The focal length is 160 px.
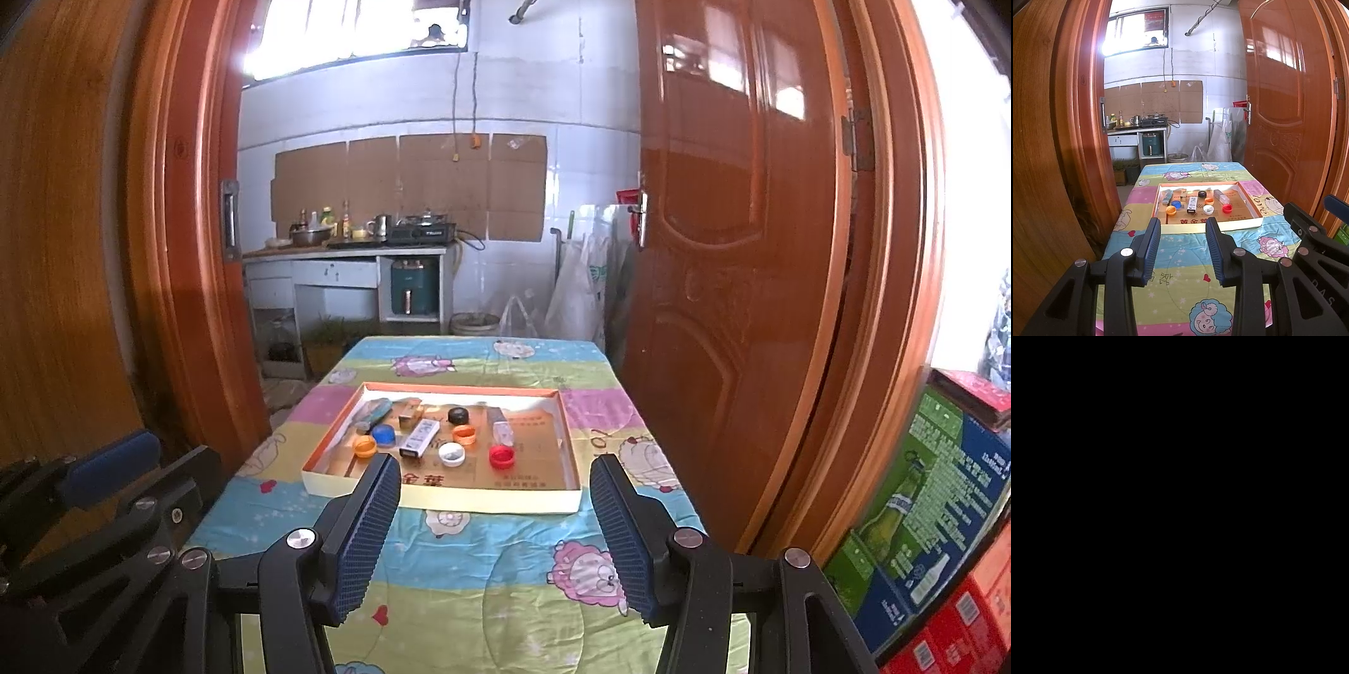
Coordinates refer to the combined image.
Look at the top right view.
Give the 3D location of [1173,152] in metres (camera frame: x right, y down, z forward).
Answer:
(-0.107, -0.240, 2.394)

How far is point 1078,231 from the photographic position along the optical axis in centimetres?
25.2

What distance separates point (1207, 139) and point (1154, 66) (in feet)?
4.571

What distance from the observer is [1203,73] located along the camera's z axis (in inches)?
81.02

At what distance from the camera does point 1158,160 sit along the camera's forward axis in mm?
2056

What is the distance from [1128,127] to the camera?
1814 millimetres

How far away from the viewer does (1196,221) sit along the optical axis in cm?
41.9

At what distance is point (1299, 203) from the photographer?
0.632 metres

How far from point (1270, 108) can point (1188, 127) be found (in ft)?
5.019

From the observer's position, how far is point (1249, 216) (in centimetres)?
42.4

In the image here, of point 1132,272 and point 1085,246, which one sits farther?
point 1085,246

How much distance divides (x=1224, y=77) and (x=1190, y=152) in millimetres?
1301

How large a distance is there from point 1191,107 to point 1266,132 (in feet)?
4.903

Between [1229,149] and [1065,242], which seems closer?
[1065,242]

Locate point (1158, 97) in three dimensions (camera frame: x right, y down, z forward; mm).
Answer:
(-330, -1040, 2163)

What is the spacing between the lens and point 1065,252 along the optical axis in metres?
0.195

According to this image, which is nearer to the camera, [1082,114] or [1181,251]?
[1082,114]
